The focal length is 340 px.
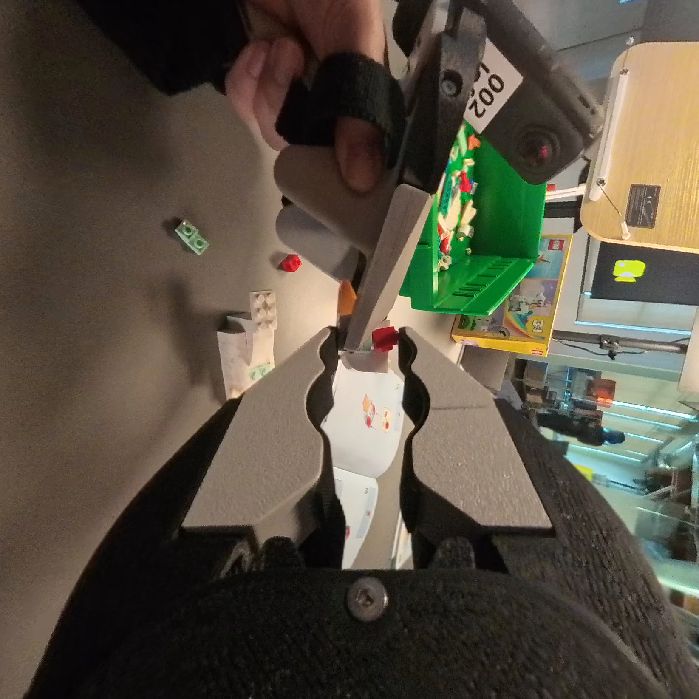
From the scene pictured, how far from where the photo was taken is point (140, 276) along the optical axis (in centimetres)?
17.4

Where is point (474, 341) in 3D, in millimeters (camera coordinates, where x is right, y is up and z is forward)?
(205, 12, 543)

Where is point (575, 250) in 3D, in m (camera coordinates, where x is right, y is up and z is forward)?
(2.555, 1.105, 3.727)

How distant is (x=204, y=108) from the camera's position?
18.7cm

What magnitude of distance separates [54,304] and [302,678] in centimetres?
16.8

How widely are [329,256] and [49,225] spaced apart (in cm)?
11.3

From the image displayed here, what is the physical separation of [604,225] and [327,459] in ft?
2.070

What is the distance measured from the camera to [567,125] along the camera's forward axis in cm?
16.8

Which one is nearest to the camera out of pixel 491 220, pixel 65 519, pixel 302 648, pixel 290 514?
pixel 302 648

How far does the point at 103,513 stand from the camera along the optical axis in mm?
174

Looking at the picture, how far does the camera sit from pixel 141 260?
174 millimetres

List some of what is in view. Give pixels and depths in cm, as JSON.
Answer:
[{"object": "yellow lego box", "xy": [522, 306], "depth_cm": 50.7}, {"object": "little green plate", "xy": [191, 236], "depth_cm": 18.7}]

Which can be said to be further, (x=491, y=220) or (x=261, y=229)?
(x=491, y=220)

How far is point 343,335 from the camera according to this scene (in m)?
0.142

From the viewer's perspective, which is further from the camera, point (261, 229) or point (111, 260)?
point (261, 229)

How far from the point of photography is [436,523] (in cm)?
6.8

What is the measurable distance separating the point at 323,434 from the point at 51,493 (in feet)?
0.494

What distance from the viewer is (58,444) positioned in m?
0.157
